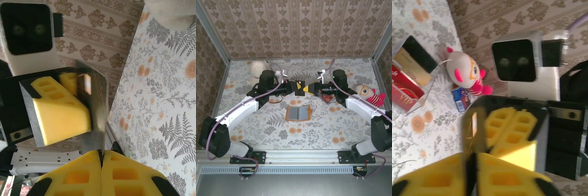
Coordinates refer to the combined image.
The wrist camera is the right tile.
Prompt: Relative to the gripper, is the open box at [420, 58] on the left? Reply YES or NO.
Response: YES

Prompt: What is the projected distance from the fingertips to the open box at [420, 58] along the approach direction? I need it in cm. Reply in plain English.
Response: 29.0 centimetres.

